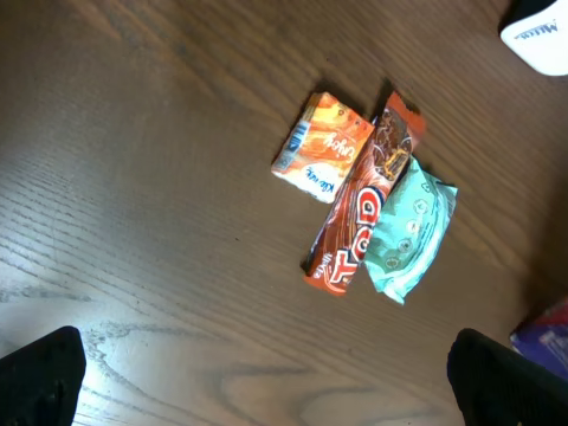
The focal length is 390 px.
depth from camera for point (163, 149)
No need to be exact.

It's 28 cm away.

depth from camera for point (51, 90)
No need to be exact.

It's 25 cm away.

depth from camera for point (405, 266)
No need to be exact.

It's 34 cm away.

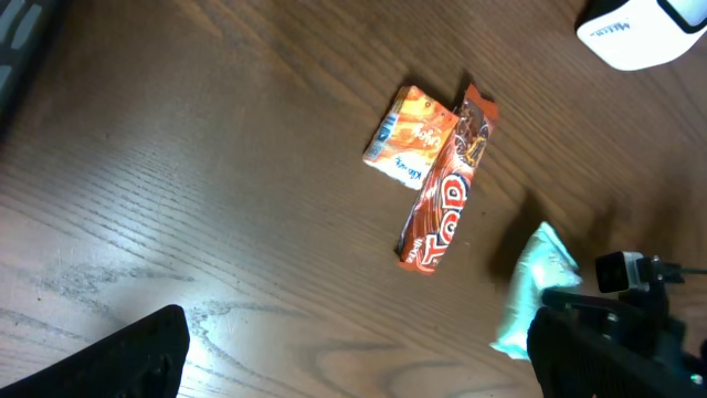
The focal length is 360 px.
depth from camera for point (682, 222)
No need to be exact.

It's 48 cm away.

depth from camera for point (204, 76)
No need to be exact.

It's 26 cm away.

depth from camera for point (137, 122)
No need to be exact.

It's 26 cm away.

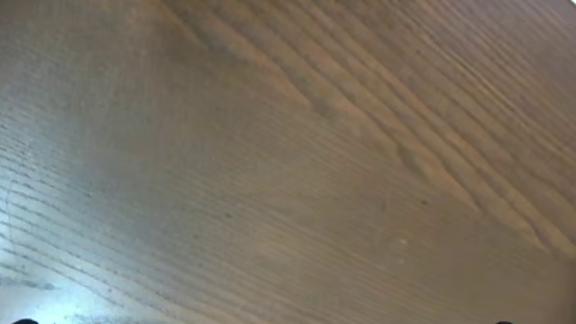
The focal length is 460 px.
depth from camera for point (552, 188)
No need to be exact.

It's 43 cm away.

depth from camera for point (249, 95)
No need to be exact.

It's 31 cm away.

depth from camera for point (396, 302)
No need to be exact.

It's 39 cm away.

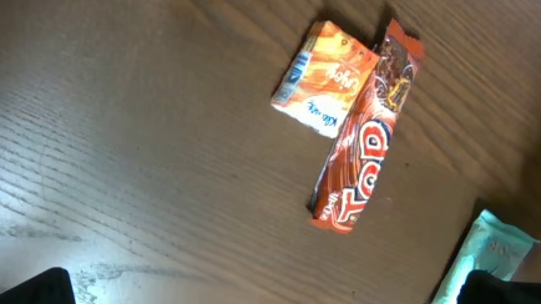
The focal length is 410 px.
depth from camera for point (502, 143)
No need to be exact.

It's 41 cm away.

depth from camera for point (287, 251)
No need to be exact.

It's 35 cm away.

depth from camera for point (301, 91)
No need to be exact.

It's 29 cm away.

